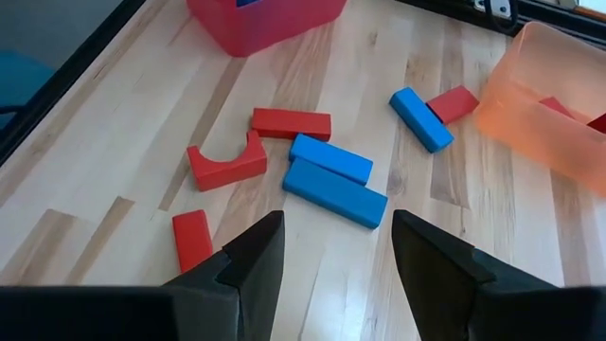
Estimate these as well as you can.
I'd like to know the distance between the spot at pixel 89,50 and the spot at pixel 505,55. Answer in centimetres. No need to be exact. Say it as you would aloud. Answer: forty-six centimetres
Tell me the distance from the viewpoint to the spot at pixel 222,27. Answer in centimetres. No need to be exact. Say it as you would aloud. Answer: thirty-one centimetres
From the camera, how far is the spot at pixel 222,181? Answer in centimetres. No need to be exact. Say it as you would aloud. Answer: twenty-six centimetres
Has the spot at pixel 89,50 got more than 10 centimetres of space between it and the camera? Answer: yes
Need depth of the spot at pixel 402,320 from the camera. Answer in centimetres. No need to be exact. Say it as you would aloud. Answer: twenty-four centimetres
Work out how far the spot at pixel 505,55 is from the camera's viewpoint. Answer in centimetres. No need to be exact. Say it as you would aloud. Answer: thirty-five centimetres
